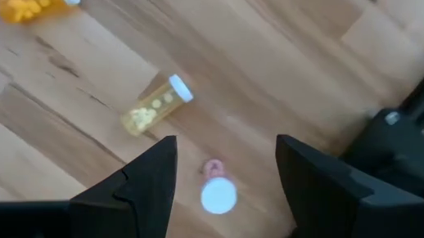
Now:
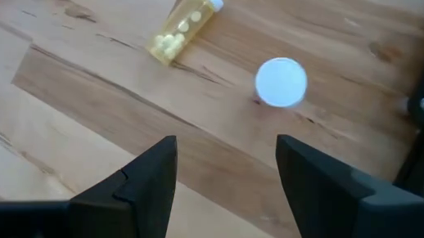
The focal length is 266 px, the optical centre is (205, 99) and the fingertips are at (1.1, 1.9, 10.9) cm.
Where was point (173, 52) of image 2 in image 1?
[145, 127]
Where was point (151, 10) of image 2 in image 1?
[131, 79]
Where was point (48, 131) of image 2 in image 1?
[21, 162]
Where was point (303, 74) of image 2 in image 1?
[233, 191]
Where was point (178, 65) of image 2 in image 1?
[148, 134]
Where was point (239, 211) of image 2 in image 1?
out of view
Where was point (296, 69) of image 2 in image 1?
[230, 187]
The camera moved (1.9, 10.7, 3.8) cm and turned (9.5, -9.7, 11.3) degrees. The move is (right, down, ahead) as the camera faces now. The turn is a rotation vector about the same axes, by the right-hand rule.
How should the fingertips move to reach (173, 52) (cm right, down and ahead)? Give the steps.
In image 1: (145, 127)
Lens distortion: small
Without the rotation = (145, 127) rotated by (-9.5, 9.7, -11.3) degrees = (201, 179)
Disparity in y = 179 - 52 = 127 px
Pixels from centre = 179 - 99 = 80 px
Depth = (focal length * move down - pixels from centre * move ahead) / disparity = (266 * 10.7 - 80 * 3.8) / 127 = (2846.2 - 304) / 127 = 2542.2 / 127 = 20.0 cm
Right of the camera = (x - centre x) * depth / focal length = (173 - 205) * 20.0 / 266 = -2.4 cm
Down from the camera = (y - centre y) * depth / focal length = (52 - 99) * 20.0 / 266 = -3.5 cm
Offset = (right, down, depth) - fingertips = (-2.4, -3.5, 20.0) - (1.1, 1.9, 10.9) = (-3.5, -5.4, 9.1) cm
If I closed now, would that point be between the fingertips? no
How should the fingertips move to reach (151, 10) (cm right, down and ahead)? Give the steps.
In image 1: (131, 79)
Lens distortion: small
Without the rotation = (131, 79) rotated by (-9.5, 9.7, -11.3) degrees = (179, 133)
Disparity in y = 133 - 10 = 123 px
Pixels from centre = 133 - 99 = 34 px
Depth = (focal length * move down - pixels from centre * move ahead) / disparity = (266 * 10.7 - 34 * 3.8) / 123 = (2846.2 - 129.2) / 123 = 2717 / 123 = 22.1 cm
Right of the camera = (x - centre x) * depth / focal length = (151 - 205) * 22.1 / 266 = -4.5 cm
Down from the camera = (y - centre y) * depth / focal length = (10 - 99) * 22.1 / 266 = -7.4 cm
Offset = (right, down, depth) - fingertips = (-4.5, -7.4, 22.1) - (1.1, 1.9, 10.9) = (-5.6, -9.3, 11.2) cm
If I closed now, would that point be between the fingertips? no
